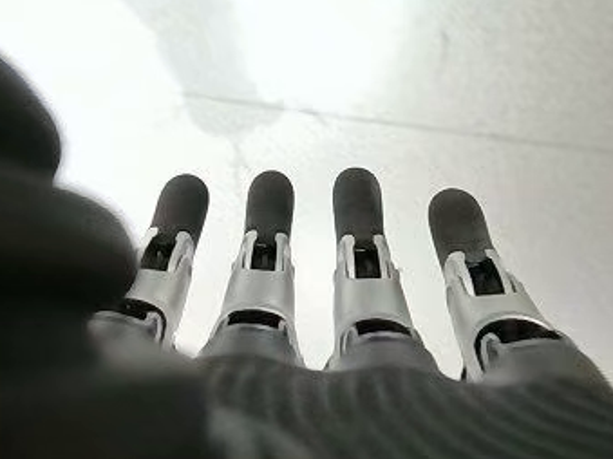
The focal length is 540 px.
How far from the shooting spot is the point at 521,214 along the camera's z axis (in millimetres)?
569

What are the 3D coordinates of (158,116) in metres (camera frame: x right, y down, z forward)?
(-0.154, -0.118, 0.544)

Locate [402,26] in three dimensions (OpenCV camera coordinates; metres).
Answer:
(0.089, -0.190, 0.498)

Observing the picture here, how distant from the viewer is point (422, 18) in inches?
19.51

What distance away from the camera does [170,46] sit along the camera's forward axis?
1.688 ft

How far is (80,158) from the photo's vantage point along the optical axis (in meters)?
0.566

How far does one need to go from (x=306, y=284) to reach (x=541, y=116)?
0.297 m

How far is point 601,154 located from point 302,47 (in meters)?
0.307

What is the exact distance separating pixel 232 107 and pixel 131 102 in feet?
0.349

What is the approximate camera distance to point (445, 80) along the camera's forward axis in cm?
51.7

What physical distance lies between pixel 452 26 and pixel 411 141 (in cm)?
11.4

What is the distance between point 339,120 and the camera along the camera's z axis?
0.537 metres

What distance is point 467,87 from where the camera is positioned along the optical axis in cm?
51.9

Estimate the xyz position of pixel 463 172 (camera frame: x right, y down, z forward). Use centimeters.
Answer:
(15.8, -5.8, 55.3)

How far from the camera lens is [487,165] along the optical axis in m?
0.550

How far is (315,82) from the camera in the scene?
52.3 centimetres
